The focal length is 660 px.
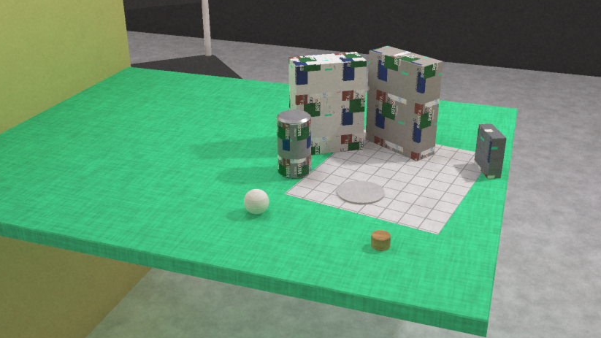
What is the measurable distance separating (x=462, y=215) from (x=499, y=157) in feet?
0.58

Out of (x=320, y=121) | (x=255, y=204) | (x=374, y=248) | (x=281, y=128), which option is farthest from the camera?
(x=320, y=121)

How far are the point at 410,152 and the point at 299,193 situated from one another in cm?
27.5

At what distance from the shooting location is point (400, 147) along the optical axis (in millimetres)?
1383

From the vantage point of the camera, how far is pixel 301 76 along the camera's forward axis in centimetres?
130.6

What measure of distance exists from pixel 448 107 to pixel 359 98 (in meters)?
0.37

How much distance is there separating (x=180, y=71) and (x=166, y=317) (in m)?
1.12

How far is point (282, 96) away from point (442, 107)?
40.9cm

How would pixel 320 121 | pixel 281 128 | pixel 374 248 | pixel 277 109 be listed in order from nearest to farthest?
pixel 374 248, pixel 281 128, pixel 320 121, pixel 277 109

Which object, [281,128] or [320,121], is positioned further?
[320,121]

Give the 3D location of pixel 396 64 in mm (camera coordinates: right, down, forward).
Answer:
(192, -209, 1325)

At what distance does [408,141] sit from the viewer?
136.0 centimetres

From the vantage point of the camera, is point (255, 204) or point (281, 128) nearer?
point (255, 204)

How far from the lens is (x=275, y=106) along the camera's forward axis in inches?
64.85

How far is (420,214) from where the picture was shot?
1164mm

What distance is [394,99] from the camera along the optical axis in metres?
1.36

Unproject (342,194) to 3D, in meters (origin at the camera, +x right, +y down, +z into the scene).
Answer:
(0.078, 0.047, 1.223)

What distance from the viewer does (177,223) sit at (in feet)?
3.75

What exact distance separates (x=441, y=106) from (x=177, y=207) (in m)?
0.76

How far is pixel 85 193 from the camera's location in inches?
48.89

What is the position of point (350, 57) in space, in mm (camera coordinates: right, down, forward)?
(101, -228, 1346)

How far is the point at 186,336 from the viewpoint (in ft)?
6.38

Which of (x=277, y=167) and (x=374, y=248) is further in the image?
(x=277, y=167)
